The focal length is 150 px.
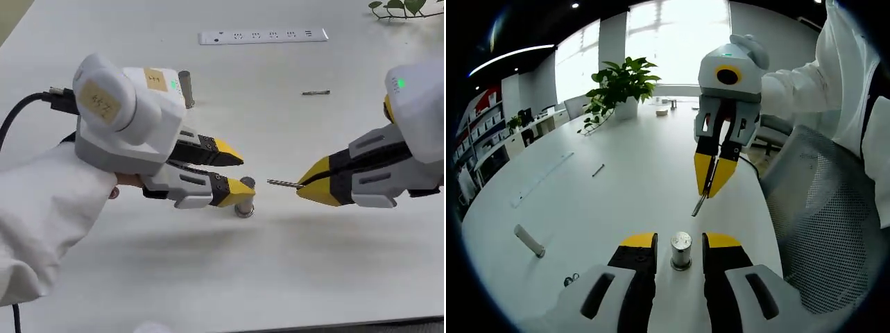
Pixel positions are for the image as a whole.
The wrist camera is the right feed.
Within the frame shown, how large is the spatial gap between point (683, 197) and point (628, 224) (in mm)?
109

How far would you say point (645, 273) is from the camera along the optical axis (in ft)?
0.201

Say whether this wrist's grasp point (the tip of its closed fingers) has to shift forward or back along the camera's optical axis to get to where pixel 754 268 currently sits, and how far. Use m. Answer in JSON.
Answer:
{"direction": "back", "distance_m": 0.060}

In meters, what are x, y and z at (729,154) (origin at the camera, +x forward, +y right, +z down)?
(0.154, 0.057, -0.016)

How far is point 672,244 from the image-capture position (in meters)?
0.123

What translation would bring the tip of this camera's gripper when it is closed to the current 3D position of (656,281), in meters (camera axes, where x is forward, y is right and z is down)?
(0.022, -0.029, 0.077)

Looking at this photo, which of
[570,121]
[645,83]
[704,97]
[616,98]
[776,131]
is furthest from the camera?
[776,131]

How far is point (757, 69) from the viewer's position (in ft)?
0.371

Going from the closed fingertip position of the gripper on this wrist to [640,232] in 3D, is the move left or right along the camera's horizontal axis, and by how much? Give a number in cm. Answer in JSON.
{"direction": "left", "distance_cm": 5.9}

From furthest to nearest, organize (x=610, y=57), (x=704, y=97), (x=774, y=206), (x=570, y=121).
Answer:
(x=610, y=57)
(x=570, y=121)
(x=774, y=206)
(x=704, y=97)

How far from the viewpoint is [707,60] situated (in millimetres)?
118

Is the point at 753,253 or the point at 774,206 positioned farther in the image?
the point at 774,206

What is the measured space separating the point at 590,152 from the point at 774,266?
540 mm

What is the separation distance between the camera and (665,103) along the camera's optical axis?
1176 millimetres

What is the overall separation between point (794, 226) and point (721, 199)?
6.02 inches

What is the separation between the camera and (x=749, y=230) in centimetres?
19.5

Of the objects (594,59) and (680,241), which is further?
(594,59)

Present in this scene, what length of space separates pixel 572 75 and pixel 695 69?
282.3 centimetres

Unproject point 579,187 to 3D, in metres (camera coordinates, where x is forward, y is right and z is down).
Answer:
(0.276, -0.223, 0.042)

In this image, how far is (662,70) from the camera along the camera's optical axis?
197.3 centimetres

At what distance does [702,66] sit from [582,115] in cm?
127.8

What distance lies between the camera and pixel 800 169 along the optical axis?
20.6 cm

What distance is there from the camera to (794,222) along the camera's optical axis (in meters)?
0.187

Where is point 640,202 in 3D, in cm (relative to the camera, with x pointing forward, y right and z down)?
(24.9, -6.6, 6.0)

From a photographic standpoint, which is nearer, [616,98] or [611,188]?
[611,188]

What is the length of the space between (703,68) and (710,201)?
0.688 feet

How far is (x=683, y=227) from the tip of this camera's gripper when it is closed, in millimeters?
97
